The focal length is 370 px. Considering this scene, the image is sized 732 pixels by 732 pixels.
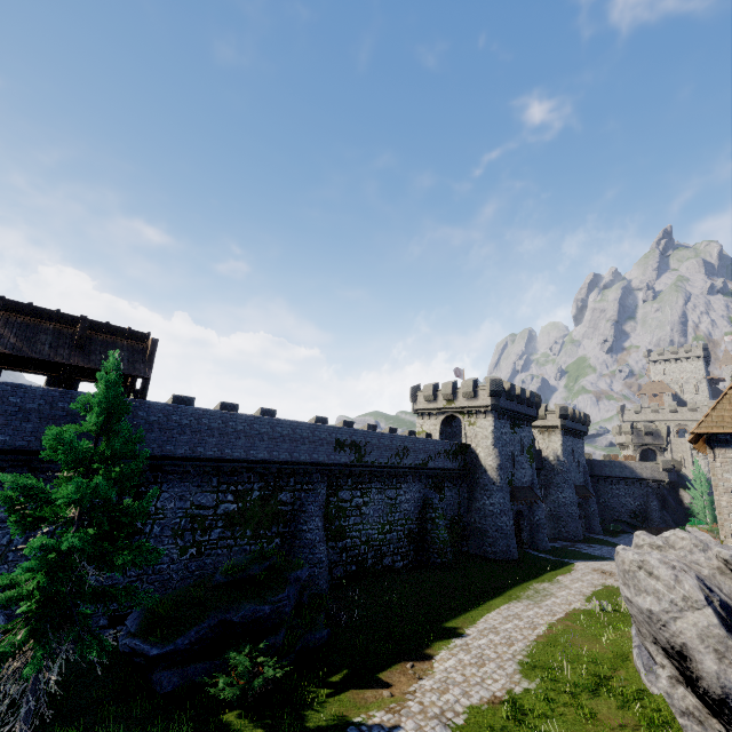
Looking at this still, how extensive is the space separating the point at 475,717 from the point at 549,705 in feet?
9.38

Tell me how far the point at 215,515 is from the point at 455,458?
23456mm

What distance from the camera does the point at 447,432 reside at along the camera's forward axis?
139ft

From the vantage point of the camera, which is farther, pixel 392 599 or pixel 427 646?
pixel 392 599

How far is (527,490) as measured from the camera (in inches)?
1558

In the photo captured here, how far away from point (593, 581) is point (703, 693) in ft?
69.1

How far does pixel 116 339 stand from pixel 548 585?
32132mm

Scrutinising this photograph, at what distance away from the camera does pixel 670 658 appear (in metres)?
10.6

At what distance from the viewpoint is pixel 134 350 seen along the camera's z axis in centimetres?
1902

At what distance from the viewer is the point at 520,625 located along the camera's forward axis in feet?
63.8

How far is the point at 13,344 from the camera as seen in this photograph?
15.1 metres

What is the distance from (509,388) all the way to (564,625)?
22.6 meters

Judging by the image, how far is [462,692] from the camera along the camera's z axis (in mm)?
13453

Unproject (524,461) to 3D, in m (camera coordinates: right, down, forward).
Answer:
(17.70, 10.67, 40.91)

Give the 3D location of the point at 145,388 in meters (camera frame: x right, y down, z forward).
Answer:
(-11.19, 1.13, 18.59)

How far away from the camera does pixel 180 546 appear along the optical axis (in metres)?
18.5

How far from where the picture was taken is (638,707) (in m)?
12.4

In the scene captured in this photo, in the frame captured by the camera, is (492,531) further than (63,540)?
Yes

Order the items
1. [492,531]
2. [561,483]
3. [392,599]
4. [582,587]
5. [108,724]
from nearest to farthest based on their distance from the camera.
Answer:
[108,724] → [392,599] → [582,587] → [492,531] → [561,483]

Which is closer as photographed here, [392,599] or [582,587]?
[392,599]

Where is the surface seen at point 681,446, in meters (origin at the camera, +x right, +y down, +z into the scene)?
(61.13, 15.64, 71.00)

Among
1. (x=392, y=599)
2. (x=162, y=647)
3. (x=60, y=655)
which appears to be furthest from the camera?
(x=392, y=599)

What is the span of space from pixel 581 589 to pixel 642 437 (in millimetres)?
49773
